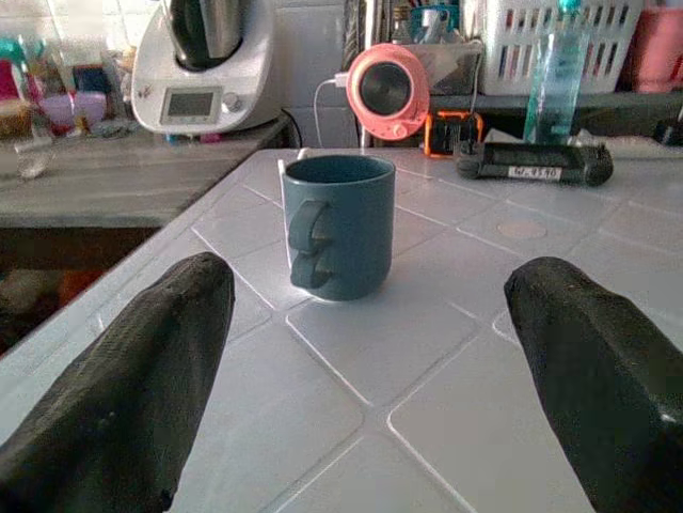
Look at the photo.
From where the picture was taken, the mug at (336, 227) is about 26.4 centimetres away.
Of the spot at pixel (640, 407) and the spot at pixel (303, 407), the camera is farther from the spot at pixel (303, 407).
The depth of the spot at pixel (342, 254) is 27.5 centimetres.
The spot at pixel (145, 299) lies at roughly 7.3 centimetres from the camera.
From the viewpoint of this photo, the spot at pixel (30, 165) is 72.5 centimetres away.
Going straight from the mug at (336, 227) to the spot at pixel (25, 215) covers 45.2 centimetres.
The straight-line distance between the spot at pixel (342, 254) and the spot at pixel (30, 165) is 70.6 centimetres.
